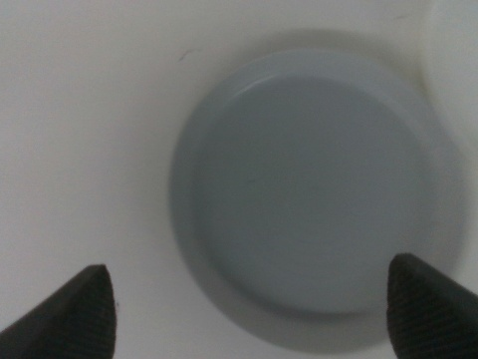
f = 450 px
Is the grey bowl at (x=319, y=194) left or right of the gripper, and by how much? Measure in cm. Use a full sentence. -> The lateral offset of the grey bowl at (x=319, y=194) from the gripper fingertips is 4.8 cm right.
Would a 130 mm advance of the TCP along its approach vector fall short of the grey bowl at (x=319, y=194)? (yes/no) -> yes
